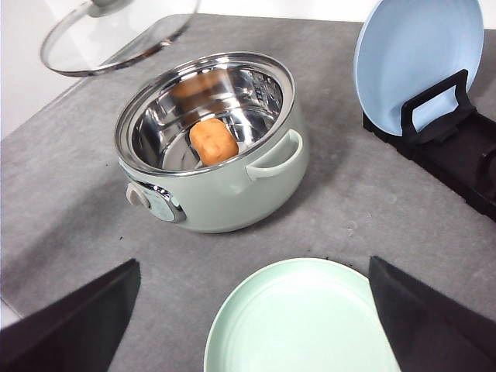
- Is the steamer's width under 29 centimetres?
- yes
- How far away does the orange-brown potato sit from the point where this was shot (cm)?
- 45.9 centimetres
- How far back from the lens is the plate (cm)?
- 36.9 centimetres
- What's the camera's distance to the steamer (cm)?
- 39.7 centimetres
